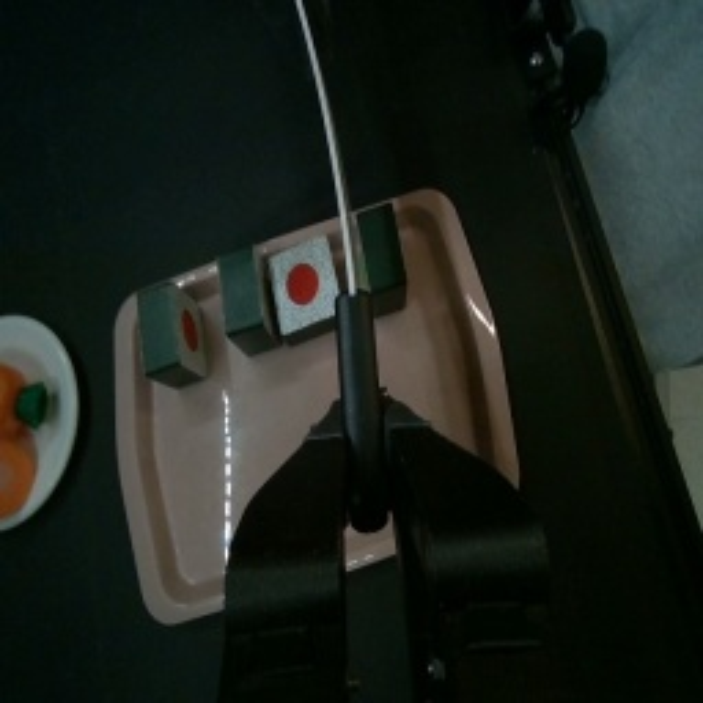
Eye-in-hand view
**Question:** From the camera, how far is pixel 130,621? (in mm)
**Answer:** 244 mm from the camera.

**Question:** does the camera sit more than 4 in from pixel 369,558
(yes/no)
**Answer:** yes

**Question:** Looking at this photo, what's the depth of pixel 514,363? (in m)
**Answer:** Somewhere near 0.244 m.

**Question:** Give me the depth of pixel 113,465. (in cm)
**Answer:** It's about 25.6 cm away.

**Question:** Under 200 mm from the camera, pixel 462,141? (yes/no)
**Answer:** no

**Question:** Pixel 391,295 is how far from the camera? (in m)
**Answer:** 0.229 m from the camera.

